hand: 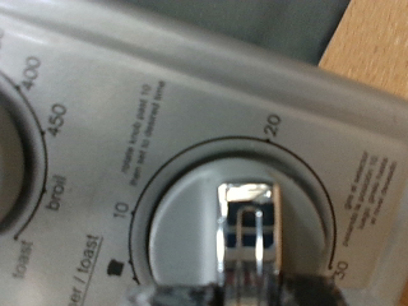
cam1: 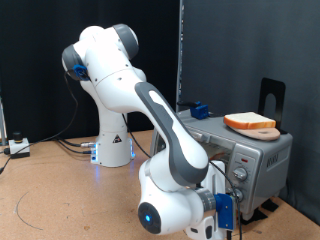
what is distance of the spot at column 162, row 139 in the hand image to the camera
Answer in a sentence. The depth is 77 millimetres.
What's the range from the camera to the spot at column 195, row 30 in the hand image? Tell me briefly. Approximately 76 millimetres.
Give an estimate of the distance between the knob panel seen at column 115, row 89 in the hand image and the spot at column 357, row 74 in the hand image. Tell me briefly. Around 226 millimetres, point to point.
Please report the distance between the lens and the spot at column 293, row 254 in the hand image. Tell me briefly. Somewhere near 78 millimetres.
